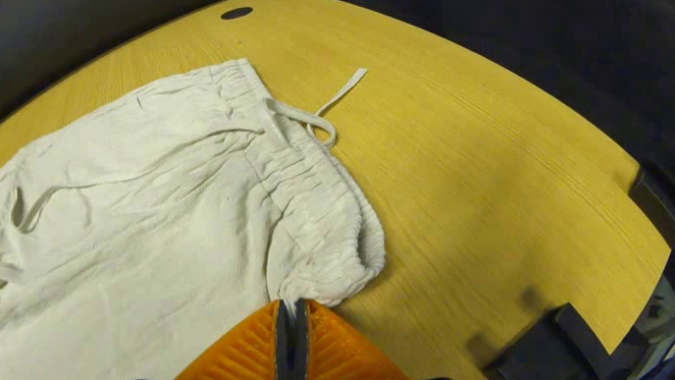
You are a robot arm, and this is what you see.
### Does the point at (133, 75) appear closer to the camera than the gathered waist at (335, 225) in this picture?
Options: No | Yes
No

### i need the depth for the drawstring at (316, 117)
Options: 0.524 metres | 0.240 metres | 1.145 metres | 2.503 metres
0.240 metres

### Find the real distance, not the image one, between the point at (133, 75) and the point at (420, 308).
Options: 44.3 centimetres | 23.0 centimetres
44.3 centimetres

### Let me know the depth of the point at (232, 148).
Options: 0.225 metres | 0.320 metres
0.225 metres

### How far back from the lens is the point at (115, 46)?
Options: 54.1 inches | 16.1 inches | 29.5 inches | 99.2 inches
16.1 inches

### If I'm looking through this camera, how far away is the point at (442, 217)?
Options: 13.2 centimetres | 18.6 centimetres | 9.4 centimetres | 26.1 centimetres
18.6 centimetres

